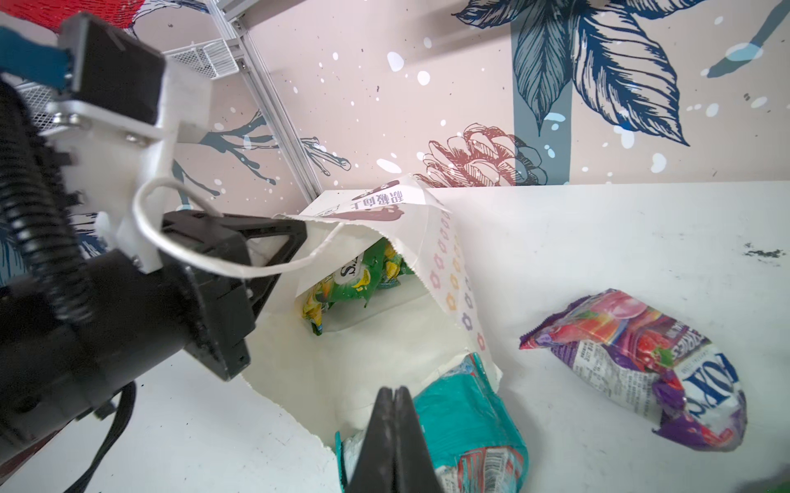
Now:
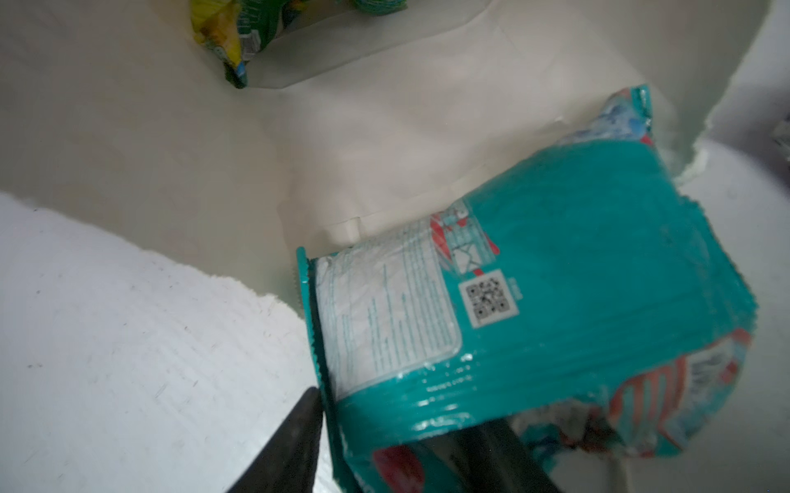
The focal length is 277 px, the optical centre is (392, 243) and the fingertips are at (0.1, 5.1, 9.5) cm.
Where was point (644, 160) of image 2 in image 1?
[470, 381]
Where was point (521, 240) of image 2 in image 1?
[426, 412]
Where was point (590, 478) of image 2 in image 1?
out of view
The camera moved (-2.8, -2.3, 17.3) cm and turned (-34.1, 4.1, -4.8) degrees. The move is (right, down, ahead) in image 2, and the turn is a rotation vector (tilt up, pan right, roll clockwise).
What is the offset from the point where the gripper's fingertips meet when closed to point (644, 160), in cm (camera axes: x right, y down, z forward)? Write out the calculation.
Match in image 1: (470, 381)
Lens distortion: small
Corrected for the turn = (470, 381) rotated by (34.1, -4.1, 4.8) degrees = (438, 210)
Shift in x = 438 − 644 = -206 px
Pixels from centre = 438 − 392 = 46 px
Depth = (focal length × move right − pixels from centre × move ahead) / shift = (277 × (-2.8) − 46 × 17.3) / (-206) = (-775.6 − 795.8) / (-206) = -1571.4 / (-206) = 7.6 cm
Right of the camera ≈ 6.9 cm
Down from the camera ≈ -2.1 cm
Offset = (right, down, depth) − fingertips = (6.9, -2.1, 7.6) − (0.1, 5.1, 9.5) = (6.8, -7.2, -1.9) cm
If I closed now, would that point be between the fingertips? no
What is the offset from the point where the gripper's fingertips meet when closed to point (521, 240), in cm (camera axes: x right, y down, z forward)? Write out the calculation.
Match in image 1: (426, 412)
Lens distortion: small
Corrected for the turn = (426, 412) rotated by (34.1, -4.1, 4.8) degrees = (396, 231)
Shift in x = 396 − 521 = -125 px
Pixels from centre = 396 − 392 = 4 px
Depth = (focal length × move right − pixels from centre × move ahead) / shift = (277 × (-2.8) − 4 × 17.3) / (-125) = (-775.6 − 69.2) / (-125) = -844.8 / (-125) = 6.8 cm
Right of the camera = (x − centre x) × depth / focal length = (521 − 392) × 6.8 / 277 = 3.2 cm
Down from the camera = (y − centre y) × depth / focal length = (240 − 243) × 6.8 / 277 = -0.1 cm
Offset = (right, down, depth) − fingertips = (3.2, -0.1, 6.8) − (0.1, 5.1, 9.5) = (3.1, -5.2, -2.7) cm
If I closed now, would that point be between the fingertips? no
